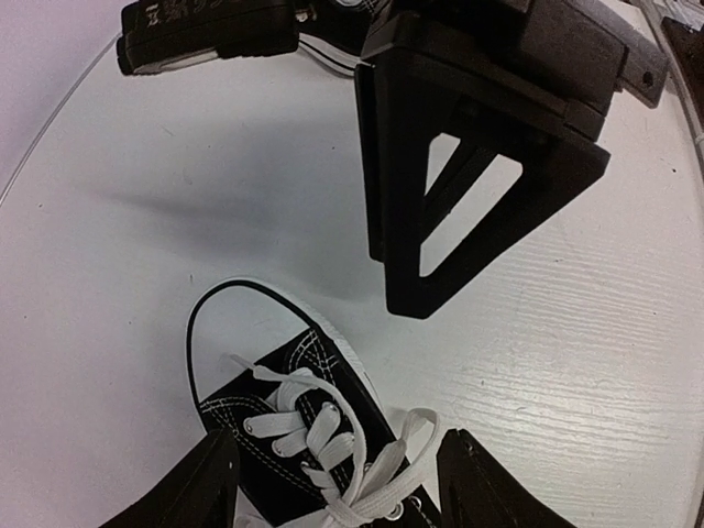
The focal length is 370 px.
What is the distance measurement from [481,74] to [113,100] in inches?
16.26

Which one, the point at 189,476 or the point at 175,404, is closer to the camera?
the point at 189,476

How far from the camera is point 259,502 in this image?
151 mm

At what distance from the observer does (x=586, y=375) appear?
0.18m

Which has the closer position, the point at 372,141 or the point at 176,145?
the point at 372,141

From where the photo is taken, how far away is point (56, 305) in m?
0.24

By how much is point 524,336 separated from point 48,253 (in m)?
0.38

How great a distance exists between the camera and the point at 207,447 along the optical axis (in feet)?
0.26

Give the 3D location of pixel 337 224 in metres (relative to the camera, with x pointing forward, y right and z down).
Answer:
(0.237, -0.003, -0.020)

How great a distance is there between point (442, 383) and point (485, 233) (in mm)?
112

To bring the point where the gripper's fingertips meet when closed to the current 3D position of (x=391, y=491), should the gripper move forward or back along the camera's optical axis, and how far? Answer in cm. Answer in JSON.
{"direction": "forward", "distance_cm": 2.5}

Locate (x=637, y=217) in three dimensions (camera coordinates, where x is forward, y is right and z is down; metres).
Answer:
(0.209, 0.210, -0.029)

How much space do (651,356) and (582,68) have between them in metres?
0.20

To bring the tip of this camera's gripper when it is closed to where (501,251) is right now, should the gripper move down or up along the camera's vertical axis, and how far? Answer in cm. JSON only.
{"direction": "up", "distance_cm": 5.4}

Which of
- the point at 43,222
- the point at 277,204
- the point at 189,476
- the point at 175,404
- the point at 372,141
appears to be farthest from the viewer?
the point at 43,222

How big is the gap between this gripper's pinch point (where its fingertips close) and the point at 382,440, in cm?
5.9

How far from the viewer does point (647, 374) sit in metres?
0.17

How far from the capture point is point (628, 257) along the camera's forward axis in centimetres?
19.9

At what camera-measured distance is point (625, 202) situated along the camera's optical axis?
0.21 meters

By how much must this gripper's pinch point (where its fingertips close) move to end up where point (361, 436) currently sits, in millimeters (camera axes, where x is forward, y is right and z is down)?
(41, 7, 18)

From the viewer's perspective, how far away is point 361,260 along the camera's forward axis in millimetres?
225

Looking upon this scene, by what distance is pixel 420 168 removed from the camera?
9.0 centimetres

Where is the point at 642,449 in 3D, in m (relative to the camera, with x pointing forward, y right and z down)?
(0.152, 0.179, 0.114)

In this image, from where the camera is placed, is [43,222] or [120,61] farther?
[43,222]

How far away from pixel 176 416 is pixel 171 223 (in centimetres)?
13.7

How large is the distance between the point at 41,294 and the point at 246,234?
8.07 inches

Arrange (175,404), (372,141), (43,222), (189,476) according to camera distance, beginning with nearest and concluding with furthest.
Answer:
(189,476) < (372,141) < (175,404) < (43,222)
